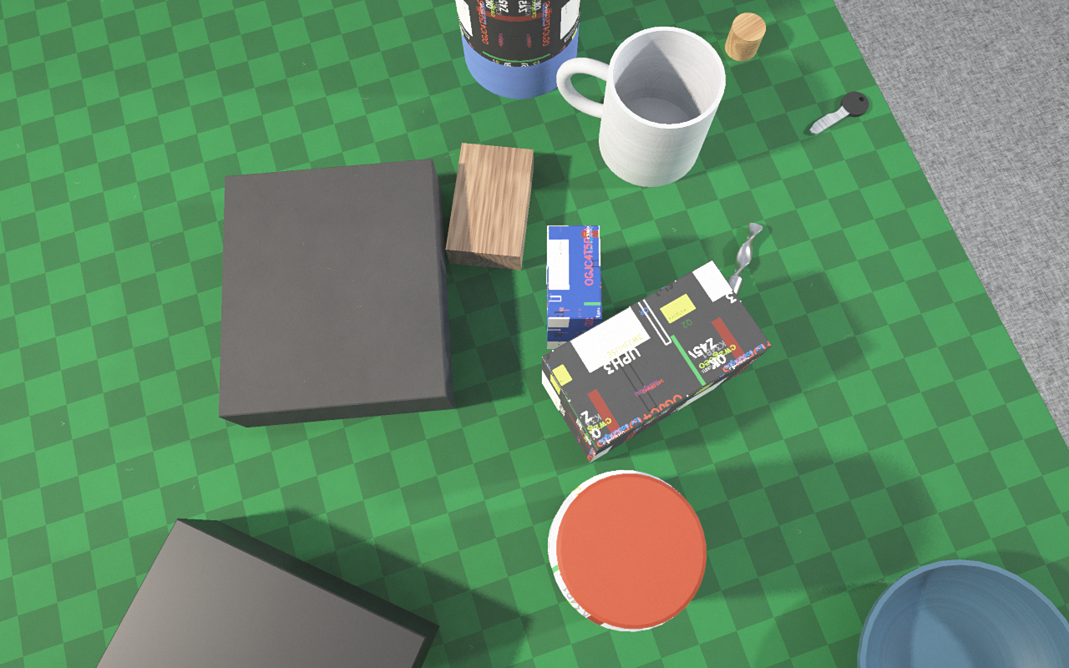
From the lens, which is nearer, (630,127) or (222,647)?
(222,647)

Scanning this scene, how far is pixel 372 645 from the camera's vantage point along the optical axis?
40.8cm

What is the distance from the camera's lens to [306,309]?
18.56 inches

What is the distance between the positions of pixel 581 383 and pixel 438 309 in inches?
4.28

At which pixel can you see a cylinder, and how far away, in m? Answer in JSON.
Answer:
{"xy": [745, 37], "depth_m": 0.548}

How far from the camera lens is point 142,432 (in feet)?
1.634

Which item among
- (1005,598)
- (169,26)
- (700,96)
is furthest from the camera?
(169,26)

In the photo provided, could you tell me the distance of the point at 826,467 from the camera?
48.8 centimetres

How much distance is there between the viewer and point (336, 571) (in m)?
0.473

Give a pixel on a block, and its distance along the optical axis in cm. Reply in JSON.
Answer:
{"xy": [490, 206], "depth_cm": 51.1}

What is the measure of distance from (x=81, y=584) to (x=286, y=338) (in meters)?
0.206

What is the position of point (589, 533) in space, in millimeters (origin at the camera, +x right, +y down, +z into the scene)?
(25, 93, 344)

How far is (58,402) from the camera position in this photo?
1.654ft

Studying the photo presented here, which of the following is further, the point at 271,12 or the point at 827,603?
the point at 271,12

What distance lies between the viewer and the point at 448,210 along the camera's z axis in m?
0.540

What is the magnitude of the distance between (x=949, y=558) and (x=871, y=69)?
139.4 cm

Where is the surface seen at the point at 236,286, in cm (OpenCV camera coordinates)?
(-19.2, -3.0, 47.6)

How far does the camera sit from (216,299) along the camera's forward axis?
523 mm

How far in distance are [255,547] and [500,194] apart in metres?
0.277
